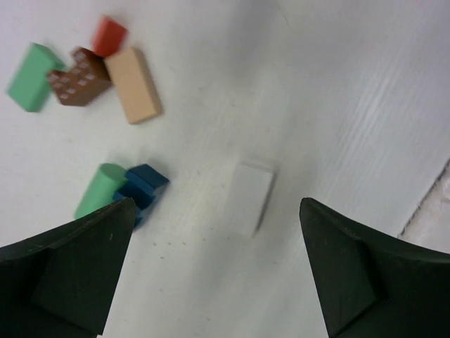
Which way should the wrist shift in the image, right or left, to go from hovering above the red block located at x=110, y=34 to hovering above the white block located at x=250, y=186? right
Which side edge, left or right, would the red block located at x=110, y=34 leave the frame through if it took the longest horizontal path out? right
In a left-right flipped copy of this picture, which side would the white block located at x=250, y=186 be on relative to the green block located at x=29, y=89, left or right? left
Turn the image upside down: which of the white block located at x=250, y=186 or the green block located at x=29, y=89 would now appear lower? the green block
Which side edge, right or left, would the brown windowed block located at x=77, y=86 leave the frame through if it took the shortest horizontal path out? left
